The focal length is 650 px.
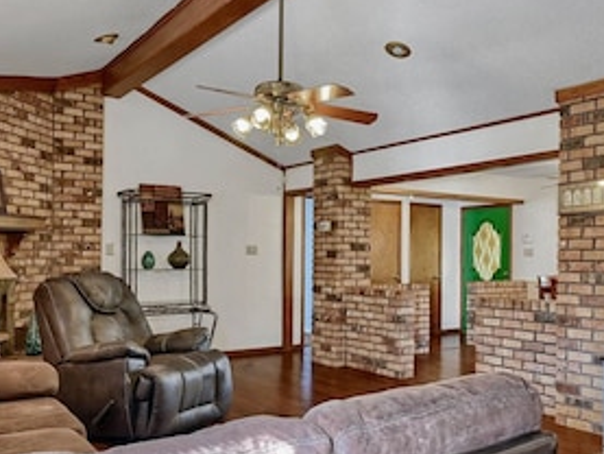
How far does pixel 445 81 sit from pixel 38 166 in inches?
141

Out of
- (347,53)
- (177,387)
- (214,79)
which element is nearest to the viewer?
(177,387)

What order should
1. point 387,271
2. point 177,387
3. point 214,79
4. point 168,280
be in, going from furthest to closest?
1. point 387,271
2. point 168,280
3. point 214,79
4. point 177,387

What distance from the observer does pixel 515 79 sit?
4431mm

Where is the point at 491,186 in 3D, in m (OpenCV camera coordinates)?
(2.44, -0.51, 8.31)

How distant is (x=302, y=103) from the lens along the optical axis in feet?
11.4

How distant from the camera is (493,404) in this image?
1331mm

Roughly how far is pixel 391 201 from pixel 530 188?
75.0 inches

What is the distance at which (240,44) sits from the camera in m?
4.99

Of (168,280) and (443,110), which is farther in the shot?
(168,280)

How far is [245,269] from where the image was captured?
24.3 ft

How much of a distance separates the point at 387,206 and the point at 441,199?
2.70ft

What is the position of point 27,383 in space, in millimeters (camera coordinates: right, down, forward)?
(-1294, 743, 3124)

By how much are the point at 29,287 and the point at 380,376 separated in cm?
324

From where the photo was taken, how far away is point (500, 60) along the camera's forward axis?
4.25 m

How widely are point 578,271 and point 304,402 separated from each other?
228cm

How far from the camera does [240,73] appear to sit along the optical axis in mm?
5465

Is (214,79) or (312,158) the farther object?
(312,158)

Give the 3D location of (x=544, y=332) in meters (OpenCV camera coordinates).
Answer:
(1.76, 0.77, 4.62)

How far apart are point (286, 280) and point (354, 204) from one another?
151 cm

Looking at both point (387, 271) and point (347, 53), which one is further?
point (387, 271)

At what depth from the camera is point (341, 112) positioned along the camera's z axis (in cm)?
403

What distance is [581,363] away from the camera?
14.0 ft
